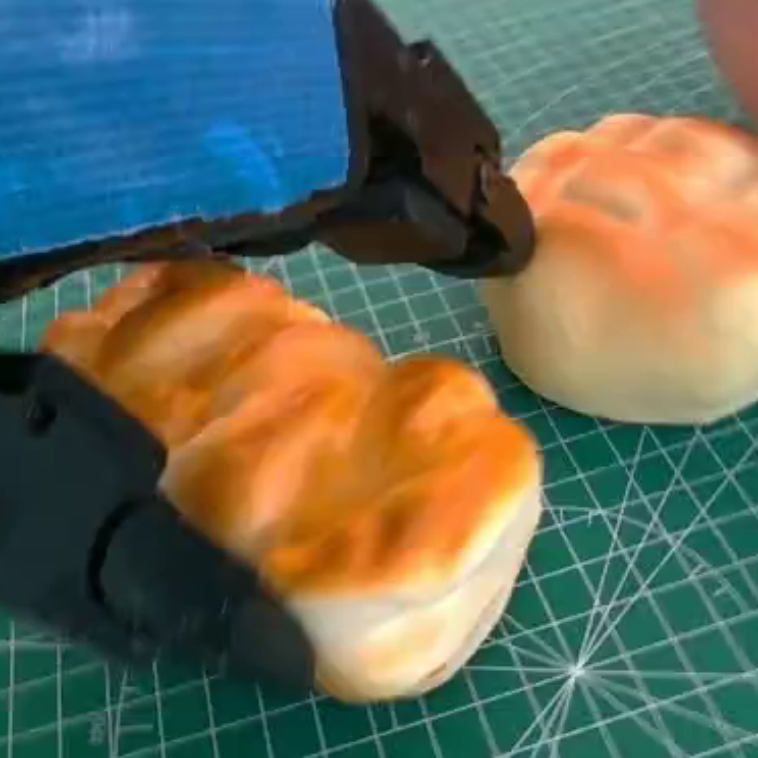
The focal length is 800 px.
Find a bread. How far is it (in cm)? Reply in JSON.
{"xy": [667, 300], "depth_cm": 15.7}
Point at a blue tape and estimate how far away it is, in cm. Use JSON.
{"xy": [178, 68], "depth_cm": 6.8}
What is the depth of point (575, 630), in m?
0.15
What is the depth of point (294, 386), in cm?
13.2
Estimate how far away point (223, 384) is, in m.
0.13
